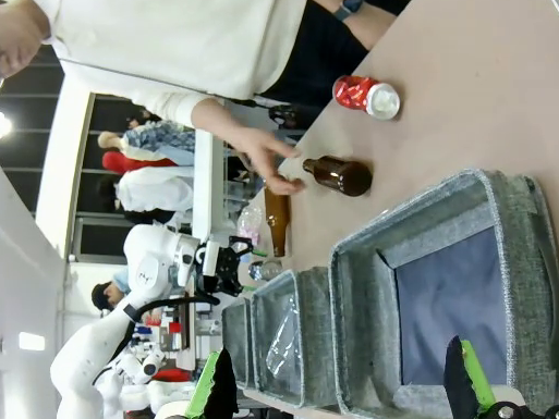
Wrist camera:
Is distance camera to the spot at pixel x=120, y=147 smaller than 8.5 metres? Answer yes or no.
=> yes
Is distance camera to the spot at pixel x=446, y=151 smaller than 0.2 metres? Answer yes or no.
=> no
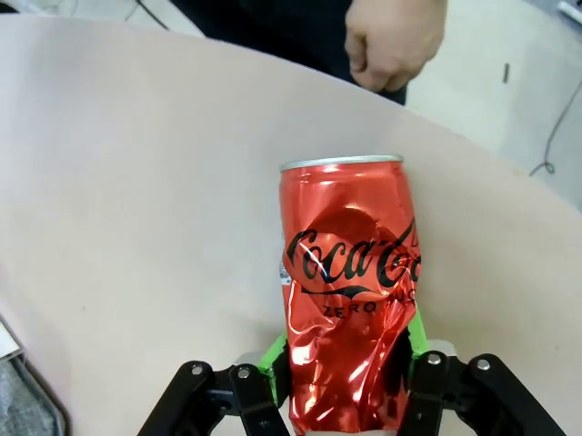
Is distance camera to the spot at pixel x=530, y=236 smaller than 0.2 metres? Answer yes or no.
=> yes
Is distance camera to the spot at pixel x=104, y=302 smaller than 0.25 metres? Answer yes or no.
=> yes
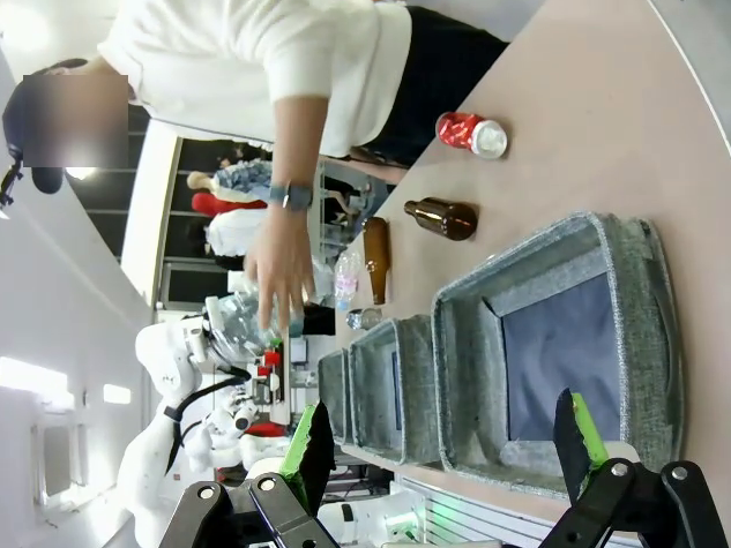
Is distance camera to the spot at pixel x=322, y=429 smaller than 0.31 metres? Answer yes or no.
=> yes
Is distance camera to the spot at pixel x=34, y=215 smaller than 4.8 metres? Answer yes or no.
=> yes
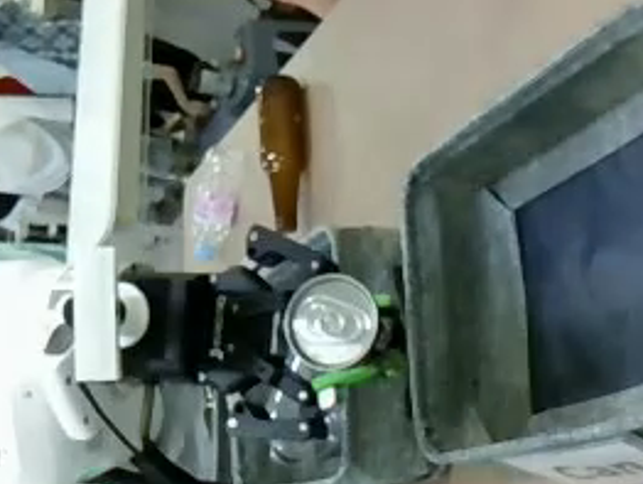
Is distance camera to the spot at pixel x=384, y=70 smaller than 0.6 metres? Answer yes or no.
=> no
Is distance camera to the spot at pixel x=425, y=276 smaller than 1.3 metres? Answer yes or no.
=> yes
